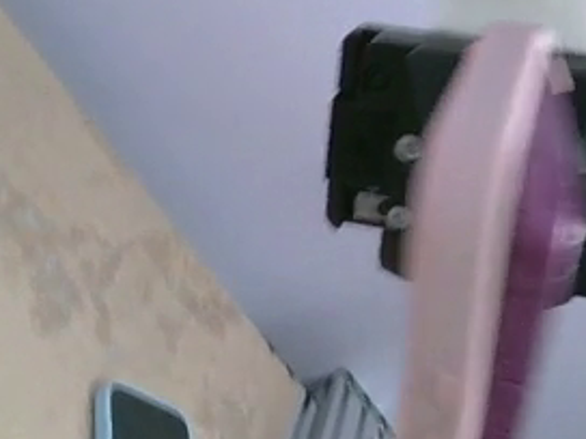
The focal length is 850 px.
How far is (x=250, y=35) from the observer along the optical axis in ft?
2.40

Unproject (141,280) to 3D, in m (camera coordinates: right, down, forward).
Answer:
(-0.113, 0.047, 0.636)

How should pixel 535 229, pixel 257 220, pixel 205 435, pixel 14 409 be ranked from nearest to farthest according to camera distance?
1. pixel 535 229
2. pixel 14 409
3. pixel 205 435
4. pixel 257 220

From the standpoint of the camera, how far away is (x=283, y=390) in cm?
72.4

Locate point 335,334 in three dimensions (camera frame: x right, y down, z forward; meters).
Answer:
(0.042, 0.113, 0.822)

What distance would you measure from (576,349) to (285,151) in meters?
0.34

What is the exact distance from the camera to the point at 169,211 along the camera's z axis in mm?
792

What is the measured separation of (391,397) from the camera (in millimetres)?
847

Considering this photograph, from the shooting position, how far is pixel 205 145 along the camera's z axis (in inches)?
30.23

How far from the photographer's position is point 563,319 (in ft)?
2.56

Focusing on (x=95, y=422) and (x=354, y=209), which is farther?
(x=95, y=422)

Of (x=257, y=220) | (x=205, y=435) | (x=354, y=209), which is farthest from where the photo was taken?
(x=257, y=220)

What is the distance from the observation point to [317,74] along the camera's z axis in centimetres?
73.2

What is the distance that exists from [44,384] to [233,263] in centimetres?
32.8

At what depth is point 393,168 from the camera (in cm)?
24.8

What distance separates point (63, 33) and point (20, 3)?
0.04 metres

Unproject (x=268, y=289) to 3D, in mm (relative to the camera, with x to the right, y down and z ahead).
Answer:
(-23, 68, 808)

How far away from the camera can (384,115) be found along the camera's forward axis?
0.799 ft

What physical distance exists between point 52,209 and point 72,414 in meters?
0.16

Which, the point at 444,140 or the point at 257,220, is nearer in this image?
the point at 444,140

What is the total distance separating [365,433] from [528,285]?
72.8cm

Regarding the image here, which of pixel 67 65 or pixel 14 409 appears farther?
pixel 67 65
